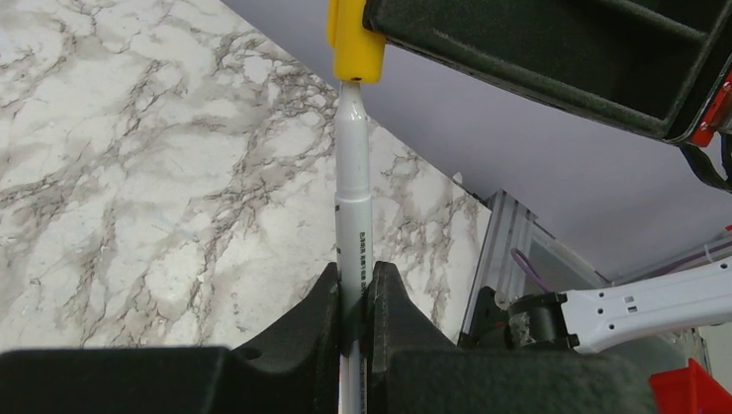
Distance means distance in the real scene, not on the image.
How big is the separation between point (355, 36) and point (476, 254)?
60.6 centimetres

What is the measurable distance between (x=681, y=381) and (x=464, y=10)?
81.2 cm

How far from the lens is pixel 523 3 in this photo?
0.09 meters

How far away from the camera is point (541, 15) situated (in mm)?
96

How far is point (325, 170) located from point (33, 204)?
1.049 ft

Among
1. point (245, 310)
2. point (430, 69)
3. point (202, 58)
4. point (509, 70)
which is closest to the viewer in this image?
point (509, 70)

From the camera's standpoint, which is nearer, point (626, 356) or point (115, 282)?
point (115, 282)

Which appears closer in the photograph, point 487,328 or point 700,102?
point 700,102

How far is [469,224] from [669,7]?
59.5 centimetres

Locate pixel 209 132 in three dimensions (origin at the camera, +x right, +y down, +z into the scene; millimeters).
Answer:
(-190, -90, 532)

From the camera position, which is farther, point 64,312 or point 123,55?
point 123,55

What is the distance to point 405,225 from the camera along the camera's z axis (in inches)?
24.24

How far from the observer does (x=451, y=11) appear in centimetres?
8.9

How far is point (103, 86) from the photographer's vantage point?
493mm

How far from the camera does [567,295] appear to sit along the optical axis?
17.89 inches

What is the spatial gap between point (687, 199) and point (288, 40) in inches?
26.61

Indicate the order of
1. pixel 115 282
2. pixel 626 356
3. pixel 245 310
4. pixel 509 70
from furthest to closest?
1. pixel 626 356
2. pixel 245 310
3. pixel 115 282
4. pixel 509 70

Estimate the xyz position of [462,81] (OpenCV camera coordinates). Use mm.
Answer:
(147, -191, 652)

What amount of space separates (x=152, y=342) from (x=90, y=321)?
5.4 centimetres

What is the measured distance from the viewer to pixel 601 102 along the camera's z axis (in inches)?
3.99

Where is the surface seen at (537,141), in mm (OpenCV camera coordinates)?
(273, -103, 673)

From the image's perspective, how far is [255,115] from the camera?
581mm

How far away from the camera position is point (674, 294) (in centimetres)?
39.7
